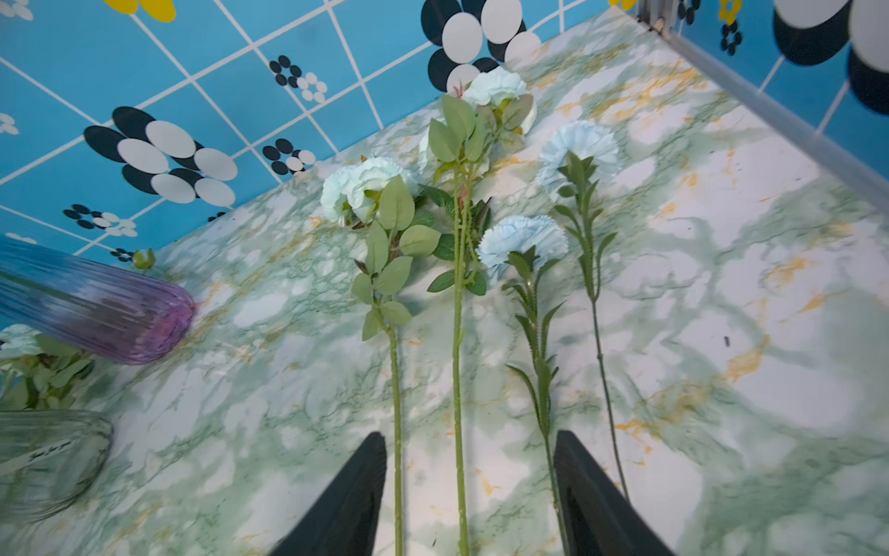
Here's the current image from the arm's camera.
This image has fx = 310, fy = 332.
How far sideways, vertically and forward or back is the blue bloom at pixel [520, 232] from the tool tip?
right by 0.041m, up by 0.010m, forward by 0.154m
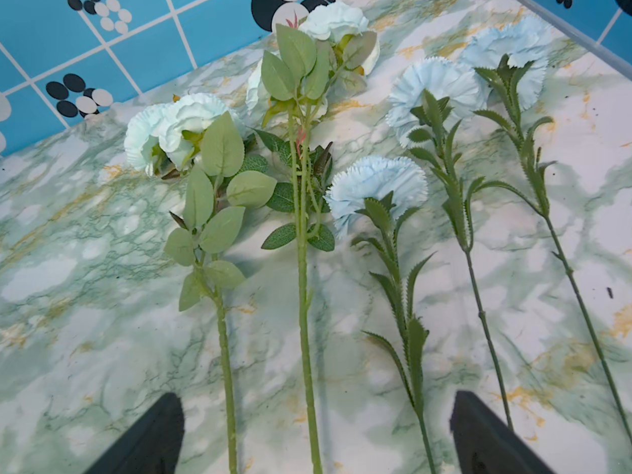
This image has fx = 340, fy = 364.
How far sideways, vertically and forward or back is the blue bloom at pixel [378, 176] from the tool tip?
right by 0.044m, up by 0.013m, forward by 0.145m
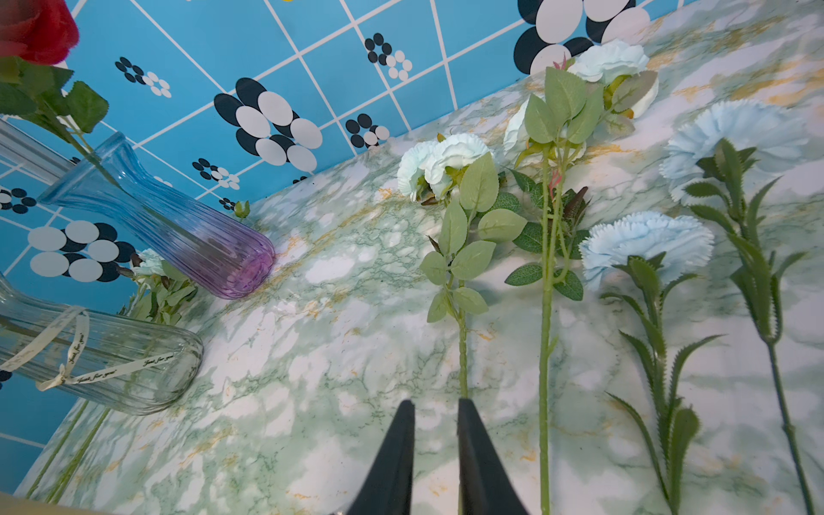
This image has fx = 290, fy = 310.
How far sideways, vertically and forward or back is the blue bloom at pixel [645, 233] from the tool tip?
right by 0.129m, up by 0.020m, forward by 0.098m
